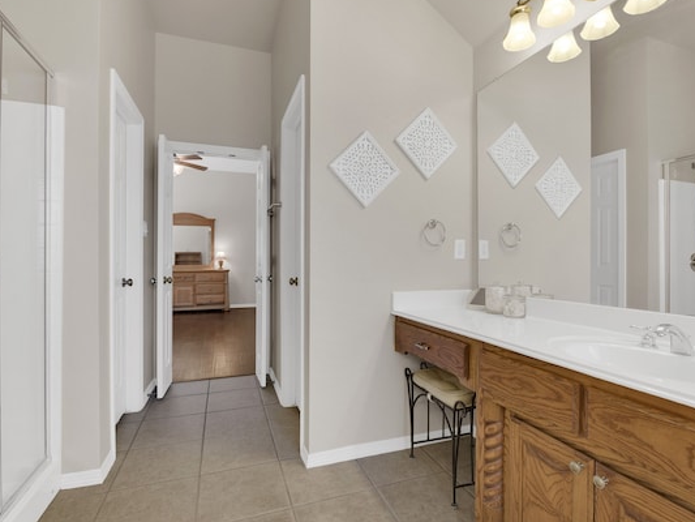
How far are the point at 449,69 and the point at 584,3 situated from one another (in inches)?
30.1

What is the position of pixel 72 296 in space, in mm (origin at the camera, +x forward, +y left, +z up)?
(1872, 1329, -173)

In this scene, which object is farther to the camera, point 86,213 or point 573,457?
point 86,213

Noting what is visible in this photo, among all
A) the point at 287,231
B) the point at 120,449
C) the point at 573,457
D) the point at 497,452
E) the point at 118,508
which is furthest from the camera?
the point at 287,231

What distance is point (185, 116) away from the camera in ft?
10.9

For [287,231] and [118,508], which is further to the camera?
[287,231]

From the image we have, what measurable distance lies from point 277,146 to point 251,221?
5.40 meters

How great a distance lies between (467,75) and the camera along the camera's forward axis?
2285 millimetres

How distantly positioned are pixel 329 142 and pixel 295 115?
670 mm

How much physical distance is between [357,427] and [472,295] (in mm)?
981

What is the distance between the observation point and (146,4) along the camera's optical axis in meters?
2.89

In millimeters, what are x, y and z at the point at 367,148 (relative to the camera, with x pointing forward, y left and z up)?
(2055, -109, 614)

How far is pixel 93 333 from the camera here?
6.20 ft

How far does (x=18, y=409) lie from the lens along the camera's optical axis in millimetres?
1682

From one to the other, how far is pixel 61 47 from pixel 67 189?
678mm

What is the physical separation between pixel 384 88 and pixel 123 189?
182 centimetres

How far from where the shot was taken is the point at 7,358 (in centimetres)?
163

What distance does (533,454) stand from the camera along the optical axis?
47.9 inches

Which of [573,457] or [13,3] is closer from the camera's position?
[573,457]

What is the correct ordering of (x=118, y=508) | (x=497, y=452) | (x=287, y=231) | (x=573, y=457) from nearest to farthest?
(x=573, y=457), (x=497, y=452), (x=118, y=508), (x=287, y=231)

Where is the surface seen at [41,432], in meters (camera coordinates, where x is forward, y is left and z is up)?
(1.78, 1.40, -0.79)

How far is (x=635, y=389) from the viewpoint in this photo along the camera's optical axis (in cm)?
87

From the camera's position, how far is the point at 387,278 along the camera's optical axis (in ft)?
6.96
